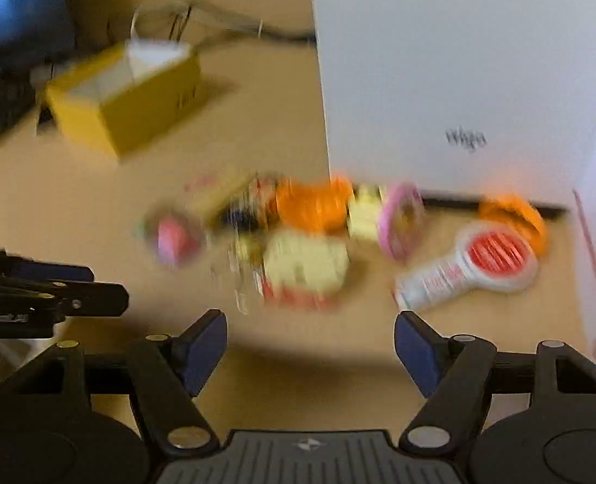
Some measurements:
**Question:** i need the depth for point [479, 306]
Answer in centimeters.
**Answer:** 26.2 cm

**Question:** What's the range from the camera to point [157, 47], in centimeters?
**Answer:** 51.9 cm

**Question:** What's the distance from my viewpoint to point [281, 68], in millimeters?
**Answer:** 573 mm

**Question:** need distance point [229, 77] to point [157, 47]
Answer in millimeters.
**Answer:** 122 mm

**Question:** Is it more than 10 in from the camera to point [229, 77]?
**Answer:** Yes

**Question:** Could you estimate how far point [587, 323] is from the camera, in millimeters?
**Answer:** 230 mm

